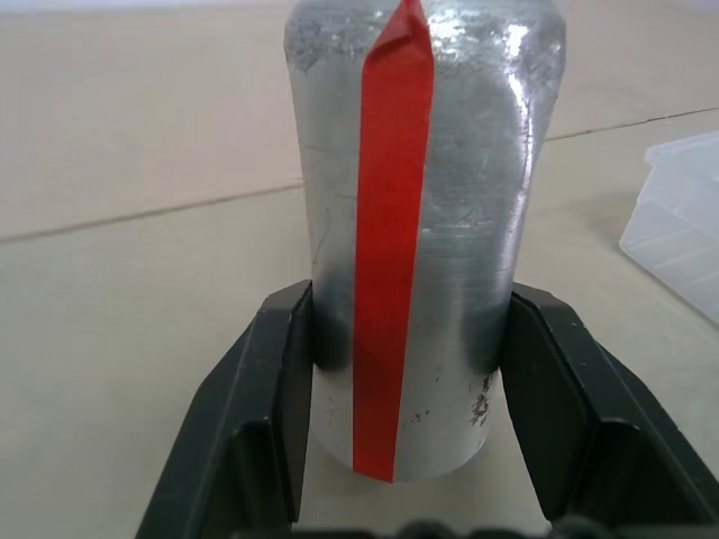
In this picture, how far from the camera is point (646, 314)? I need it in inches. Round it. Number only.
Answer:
7
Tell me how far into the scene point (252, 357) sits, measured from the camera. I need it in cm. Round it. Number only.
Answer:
7
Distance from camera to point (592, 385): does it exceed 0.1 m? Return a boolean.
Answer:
False
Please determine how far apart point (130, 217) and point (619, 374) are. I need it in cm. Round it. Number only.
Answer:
21
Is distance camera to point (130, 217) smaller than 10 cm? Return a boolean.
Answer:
False
